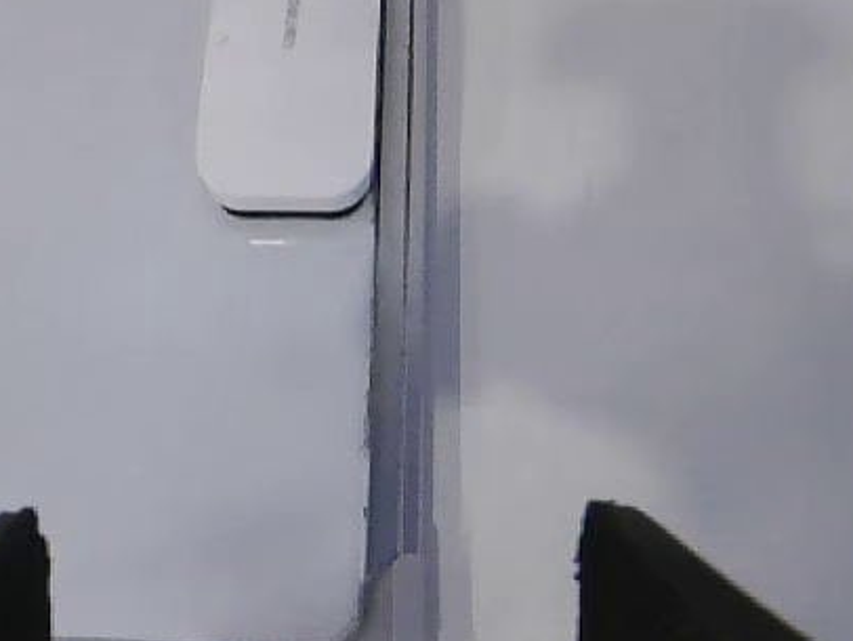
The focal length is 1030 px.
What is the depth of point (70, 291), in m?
0.371
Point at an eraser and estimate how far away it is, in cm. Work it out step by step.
Position in the image: (295, 57)
Edges: (204, 48), (376, 56)
Size in pixels = sqrt((376 - 204)^2 + (56 - 48)^2) = 172 px
Actual size: about 6.3 cm
Distance from the camera = focal length * actual size / size in pixels = 1030 * 6.3 / 172 = 37.7 cm
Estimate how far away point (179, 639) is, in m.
0.315
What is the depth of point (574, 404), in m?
0.345
